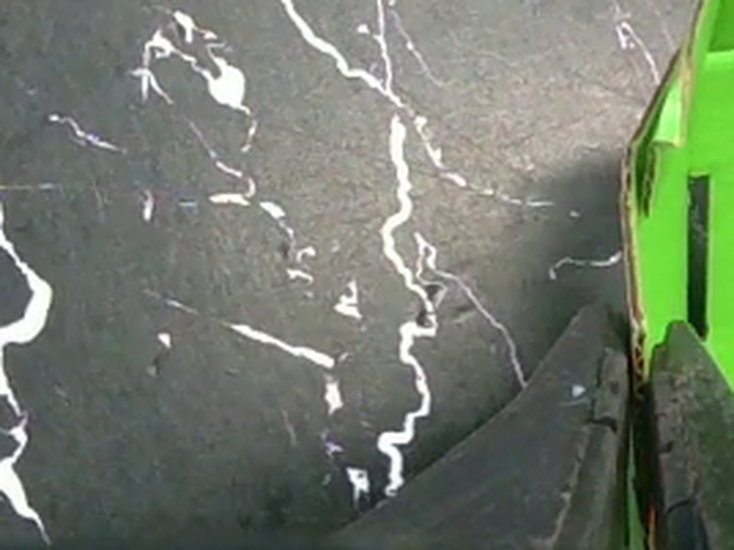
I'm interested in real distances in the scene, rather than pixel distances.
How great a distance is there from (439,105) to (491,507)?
0.129 meters

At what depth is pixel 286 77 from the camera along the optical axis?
208 mm

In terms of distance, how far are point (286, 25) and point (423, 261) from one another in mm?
47

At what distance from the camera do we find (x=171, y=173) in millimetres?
207

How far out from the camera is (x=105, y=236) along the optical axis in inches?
8.14

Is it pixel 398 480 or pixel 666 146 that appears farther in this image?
pixel 398 480

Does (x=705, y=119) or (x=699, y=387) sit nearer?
(x=699, y=387)

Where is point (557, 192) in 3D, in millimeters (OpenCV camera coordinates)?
(33, -14, 206)

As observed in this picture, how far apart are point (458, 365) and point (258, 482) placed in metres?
0.037

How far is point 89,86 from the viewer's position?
20.9 cm

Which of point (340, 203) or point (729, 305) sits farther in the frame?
point (340, 203)

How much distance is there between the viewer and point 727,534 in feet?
0.256

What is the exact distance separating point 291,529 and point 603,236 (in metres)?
0.071

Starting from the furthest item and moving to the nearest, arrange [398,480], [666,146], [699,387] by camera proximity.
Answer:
[398,480] → [666,146] → [699,387]

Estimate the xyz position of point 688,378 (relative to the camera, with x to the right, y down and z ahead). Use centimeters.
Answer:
(3.2, 1.1, 11.5)

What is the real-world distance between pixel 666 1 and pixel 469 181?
49mm

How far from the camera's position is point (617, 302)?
0.204 m

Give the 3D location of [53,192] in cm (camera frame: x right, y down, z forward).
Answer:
(-4.9, -1.4, 20.7)

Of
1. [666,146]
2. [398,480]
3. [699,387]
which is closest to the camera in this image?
[699,387]

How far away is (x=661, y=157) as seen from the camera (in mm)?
141

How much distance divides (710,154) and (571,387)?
0.054 m

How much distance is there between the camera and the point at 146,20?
20.9 cm

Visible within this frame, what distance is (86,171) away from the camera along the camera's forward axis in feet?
0.681
